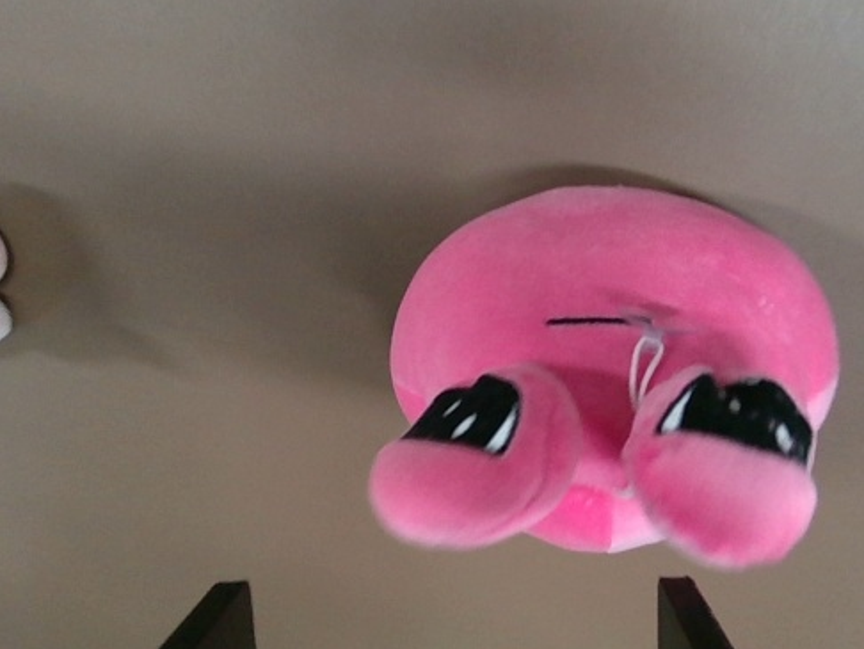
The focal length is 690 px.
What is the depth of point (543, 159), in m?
0.33
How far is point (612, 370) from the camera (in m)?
0.22
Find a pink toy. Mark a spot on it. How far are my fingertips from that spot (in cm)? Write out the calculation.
Where the fingertips would meet: pixel (456, 591), depth ≈ 16.4 cm
Pink toy: pixel (614, 354), depth ≈ 22.0 cm
Forward = object depth − fingertip depth = 22.0 − 16.4 = 5.6 cm
Right of the fingertips ≈ 4.6 cm
Down from the fingertips ≈ -5.5 cm
Total distance = √(forward² + right² + down²) = √(5.6² + 4.6² + (-5.5)²) = 9.1 cm
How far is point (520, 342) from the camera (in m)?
0.23
